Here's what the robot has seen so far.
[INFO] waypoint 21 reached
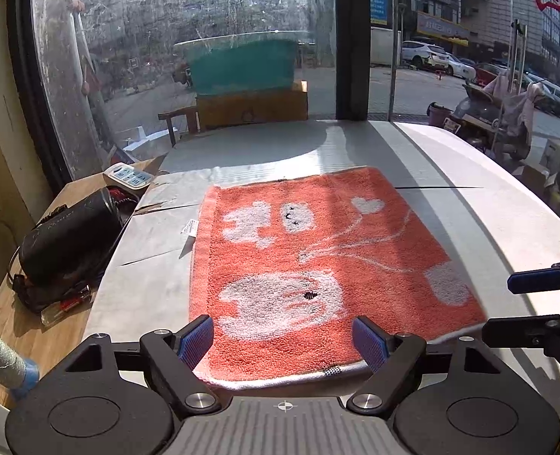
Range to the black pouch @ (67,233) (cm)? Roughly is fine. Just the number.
30
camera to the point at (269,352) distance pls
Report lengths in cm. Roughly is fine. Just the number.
18
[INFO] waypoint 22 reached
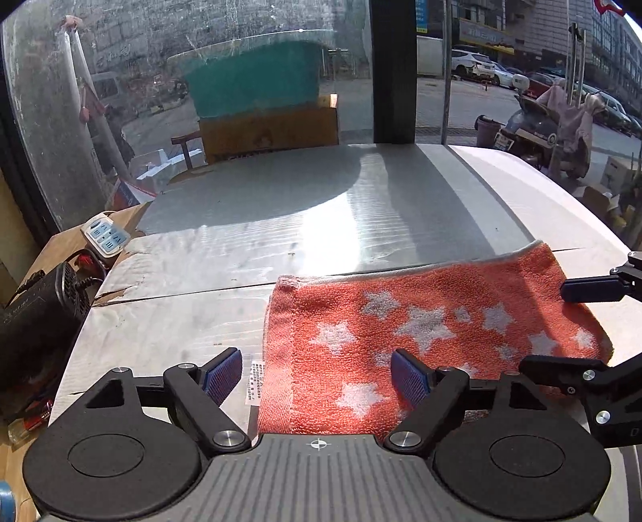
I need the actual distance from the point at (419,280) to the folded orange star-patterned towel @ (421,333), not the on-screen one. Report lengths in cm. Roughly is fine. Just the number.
5
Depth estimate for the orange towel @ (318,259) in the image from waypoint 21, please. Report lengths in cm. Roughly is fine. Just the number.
25
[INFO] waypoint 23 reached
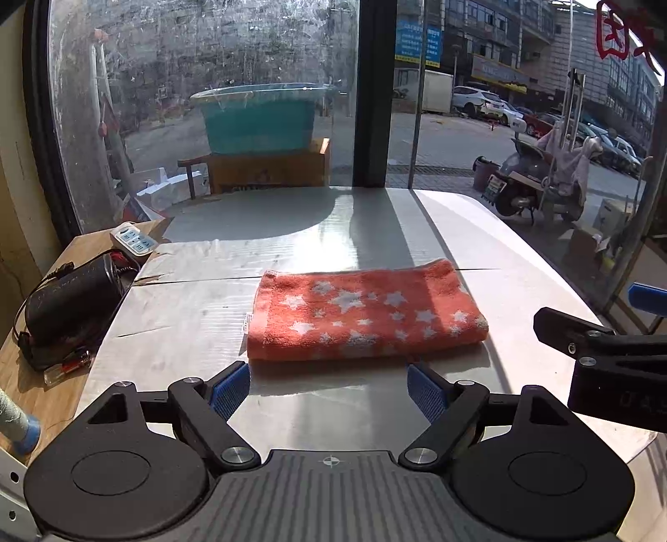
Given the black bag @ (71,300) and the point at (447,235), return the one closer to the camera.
black bag @ (71,300)
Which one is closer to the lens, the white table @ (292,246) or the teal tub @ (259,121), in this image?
white table
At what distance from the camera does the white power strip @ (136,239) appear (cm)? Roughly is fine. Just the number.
49
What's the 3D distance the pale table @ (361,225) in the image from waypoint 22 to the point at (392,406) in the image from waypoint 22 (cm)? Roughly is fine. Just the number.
19
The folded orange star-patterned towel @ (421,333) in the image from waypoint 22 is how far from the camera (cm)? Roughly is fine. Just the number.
17
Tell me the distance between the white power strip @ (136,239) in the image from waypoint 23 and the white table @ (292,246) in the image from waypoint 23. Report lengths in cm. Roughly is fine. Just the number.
31
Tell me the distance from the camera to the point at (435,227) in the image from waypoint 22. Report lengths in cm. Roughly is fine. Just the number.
28
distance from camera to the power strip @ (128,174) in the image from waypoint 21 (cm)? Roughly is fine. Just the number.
47
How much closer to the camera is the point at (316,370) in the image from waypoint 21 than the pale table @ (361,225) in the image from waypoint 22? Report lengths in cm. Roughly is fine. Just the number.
12
